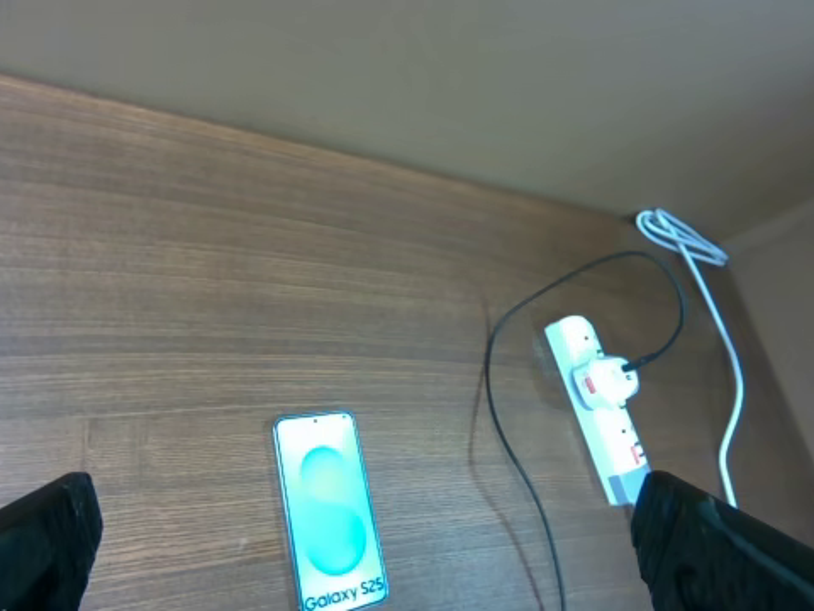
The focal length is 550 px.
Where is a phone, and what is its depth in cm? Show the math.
Position in the image: (338, 559)
Opposite edges: (287, 518), (371, 504)
Size in the image = √((371 - 287)² + (518 - 504)²) = 85 px
True size ≈ 6.9 cm
Distance from the camera = focal length · true size / size in the image = 550 · 6.9 / 85 = 44.6 cm
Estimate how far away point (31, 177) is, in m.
0.423
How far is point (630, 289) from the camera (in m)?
0.757
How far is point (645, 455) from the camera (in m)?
0.593
